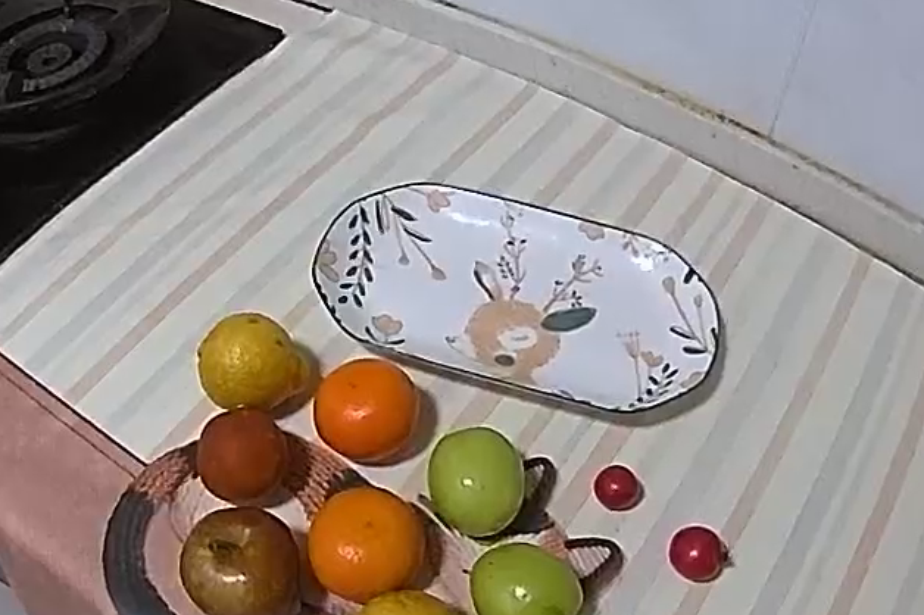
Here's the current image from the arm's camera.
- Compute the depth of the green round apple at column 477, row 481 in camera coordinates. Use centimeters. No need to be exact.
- It's about 50 cm away.
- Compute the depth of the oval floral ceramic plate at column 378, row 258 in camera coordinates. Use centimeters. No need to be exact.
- It's about 63 cm away.
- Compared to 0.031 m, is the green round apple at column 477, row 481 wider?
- Yes
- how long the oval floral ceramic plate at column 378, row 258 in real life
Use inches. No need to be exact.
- Best guess, 11 in.
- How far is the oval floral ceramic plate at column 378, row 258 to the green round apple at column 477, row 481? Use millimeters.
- About 208 mm apart.
